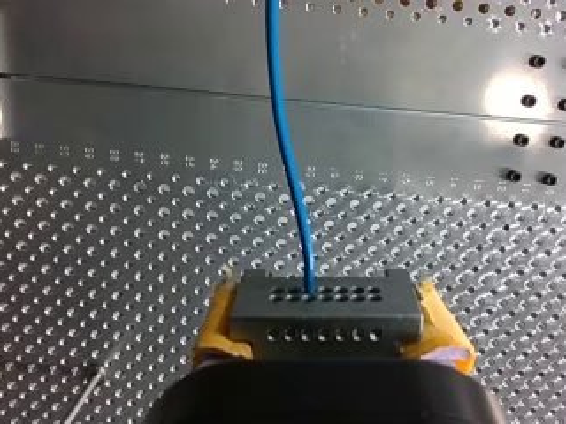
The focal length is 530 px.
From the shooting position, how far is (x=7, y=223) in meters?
0.465

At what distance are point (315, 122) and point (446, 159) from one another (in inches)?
4.39

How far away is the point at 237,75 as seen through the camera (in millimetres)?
421

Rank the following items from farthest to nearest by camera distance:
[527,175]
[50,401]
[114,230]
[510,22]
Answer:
[50,401] → [114,230] → [527,175] → [510,22]

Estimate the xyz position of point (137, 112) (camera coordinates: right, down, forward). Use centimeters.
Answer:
(-11.5, -7.9, 43.3)

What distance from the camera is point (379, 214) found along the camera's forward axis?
44.6 cm

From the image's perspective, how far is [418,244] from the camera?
45.2 centimetres

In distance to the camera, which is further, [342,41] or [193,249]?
[193,249]

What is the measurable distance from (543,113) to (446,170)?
87mm

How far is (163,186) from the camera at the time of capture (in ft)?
1.478

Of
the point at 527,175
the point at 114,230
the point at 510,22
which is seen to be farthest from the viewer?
the point at 114,230

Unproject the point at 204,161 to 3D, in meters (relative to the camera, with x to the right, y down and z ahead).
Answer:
(-0.064, -0.041, 0.442)

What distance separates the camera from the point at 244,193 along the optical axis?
44.7cm

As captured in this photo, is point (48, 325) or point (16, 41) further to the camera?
point (48, 325)

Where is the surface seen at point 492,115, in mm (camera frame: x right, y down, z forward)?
(168, -77, 420)

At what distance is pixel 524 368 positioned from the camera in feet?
1.577

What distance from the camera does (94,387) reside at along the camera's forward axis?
0.506 meters

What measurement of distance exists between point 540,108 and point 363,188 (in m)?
0.153

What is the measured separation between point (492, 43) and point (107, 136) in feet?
1.021

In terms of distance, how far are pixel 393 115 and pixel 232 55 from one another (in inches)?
5.28

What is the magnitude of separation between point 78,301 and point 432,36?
371 millimetres

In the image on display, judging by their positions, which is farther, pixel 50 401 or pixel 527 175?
pixel 50 401

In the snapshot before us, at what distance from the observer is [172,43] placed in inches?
16.43
